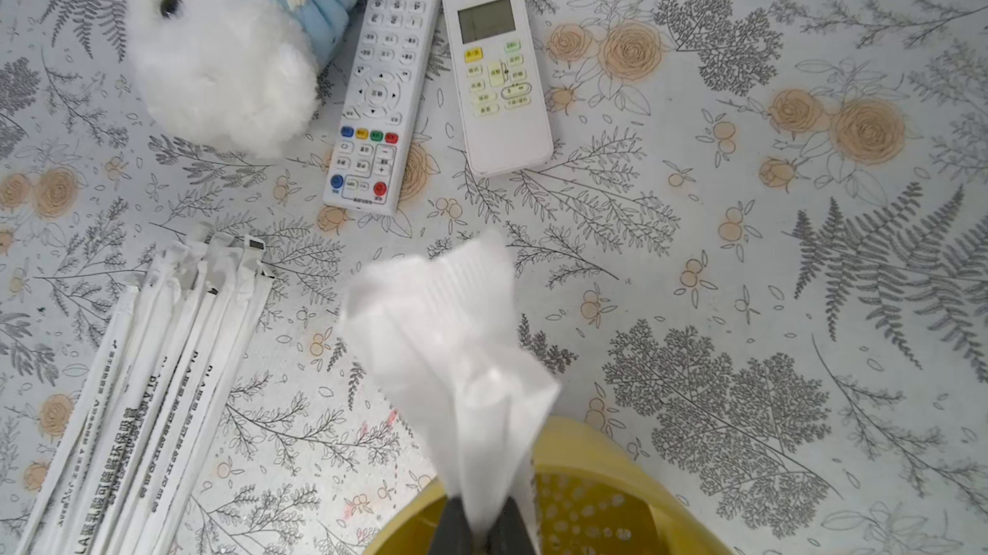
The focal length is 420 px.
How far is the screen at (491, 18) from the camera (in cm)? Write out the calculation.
Physical span ≈ 3.6 cm
Opposite edges: (459, 28), (513, 12)
Span in the image = √((513 - 459)² + (28 - 12)²) = 56 px
Distance from the camera = focal length × physical span / span in the image = 420 × 3.6 / 56 = 27.0 cm
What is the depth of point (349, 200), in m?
0.28
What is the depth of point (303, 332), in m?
0.28
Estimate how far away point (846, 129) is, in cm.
25.3
